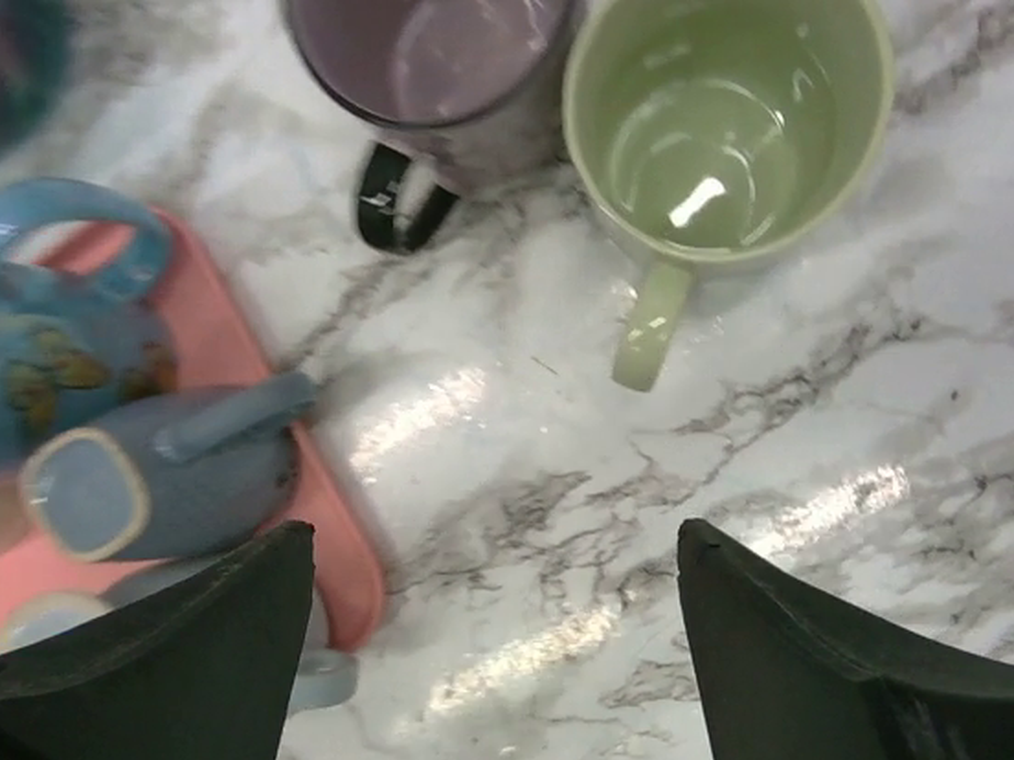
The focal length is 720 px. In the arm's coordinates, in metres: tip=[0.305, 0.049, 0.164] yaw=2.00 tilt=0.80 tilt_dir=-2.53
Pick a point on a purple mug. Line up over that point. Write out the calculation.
Purple mug: pixel (454, 78)
Going straight down, the gripper lands at: (575, 458)
Error right in the image: about -0.048 m
Error up in the image: about 0.155 m
Image right, in the arm's axes = (cos(yaw), sin(yaw)) = (cos(2.00), sin(2.00)) = (-0.416, 0.909)
Image up, in the arm's axes = (-sin(yaw), cos(yaw)) = (-0.909, -0.416)
Move = error right * image right + error up * image up = -0.048 * (-0.416, 0.909) + 0.155 * (-0.909, -0.416) = (-0.121, -0.108) m
Target = tip + move = (0.305, 0.049) + (-0.121, -0.108) = (0.184, -0.059) m
Distance to move = sqrt((-0.121)^2 + (-0.108)^2) = 0.162 m
Lined up already (within 0.02 m)? 0.162 >= 0.02, so no
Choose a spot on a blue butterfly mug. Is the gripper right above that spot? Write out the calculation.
Blue butterfly mug: pixel (37, 349)
Going straight down, the gripper lands at: (575, 458)
Error right in the image: about -0.176 m
Error up in the image: about 0.044 m
Image right, in the arm's axes = (cos(yaw), sin(yaw)) = (cos(2.00), sin(2.00)) = (-0.416, 0.909)
Image up, in the arm's axes = (-sin(yaw), cos(yaw)) = (-0.909, -0.416)
Move = error right * image right + error up * image up = -0.176 * (-0.416, 0.909) + 0.044 * (-0.909, -0.416) = (0.033, -0.178) m
Target = tip + move = (0.305, 0.049) + (0.033, -0.178) = (0.338, -0.129) m
Distance to move = sqrt(0.033^2 + (-0.178)^2) = 0.181 m
Lined up (within 0.02 m)? 0.181 >= 0.02, so no
